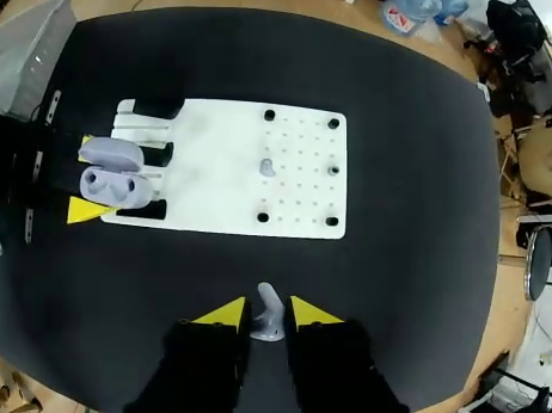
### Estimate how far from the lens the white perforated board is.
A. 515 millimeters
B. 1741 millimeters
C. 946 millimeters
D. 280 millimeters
D

